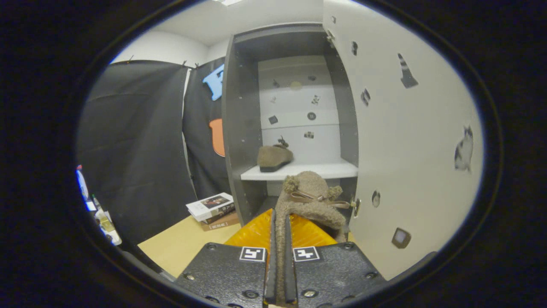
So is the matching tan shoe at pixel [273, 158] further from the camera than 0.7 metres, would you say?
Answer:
no
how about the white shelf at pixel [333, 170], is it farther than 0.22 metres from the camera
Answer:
yes
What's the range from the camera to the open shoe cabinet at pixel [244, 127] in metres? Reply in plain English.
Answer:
In this image, the depth of the open shoe cabinet at pixel [244, 127] is roughly 0.451 metres.
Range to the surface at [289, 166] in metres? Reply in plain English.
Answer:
Relative to the camera, the surface at [289, 166] sits at a depth of 0.494 metres.
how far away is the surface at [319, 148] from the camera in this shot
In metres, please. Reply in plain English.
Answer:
Seen from the camera, the surface at [319, 148] lies at a depth of 0.585 metres.
